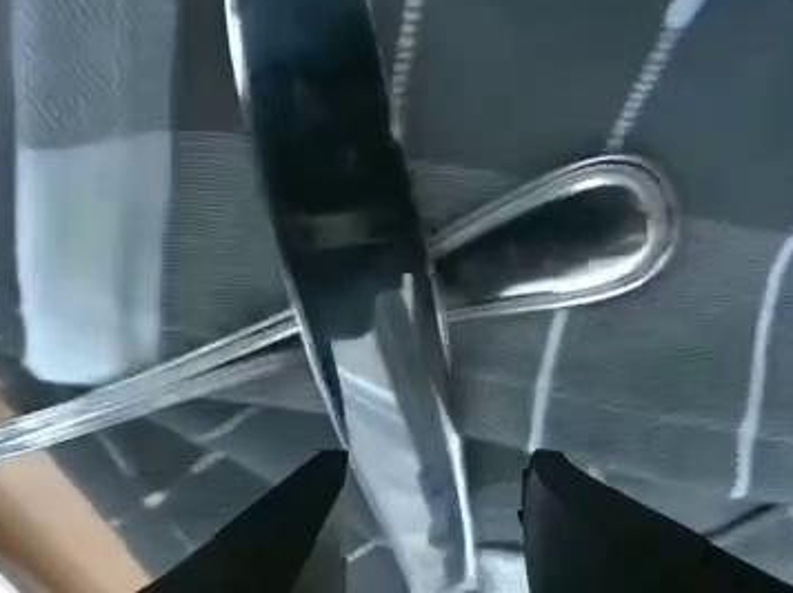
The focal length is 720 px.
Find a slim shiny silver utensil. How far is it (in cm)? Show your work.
Pixel: (347, 227)
Endpoints: (311, 365), (445, 333)
Size in pixels = √((445 - 311)² + (365 - 333)²) = 138 px
Physical size ≈ 1.9 cm
Depth = focal length · physical size / size in pixels = 720 · 1.9 / 138 = 9.9 cm
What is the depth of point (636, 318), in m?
0.106
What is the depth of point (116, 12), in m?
0.084
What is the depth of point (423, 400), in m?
0.104
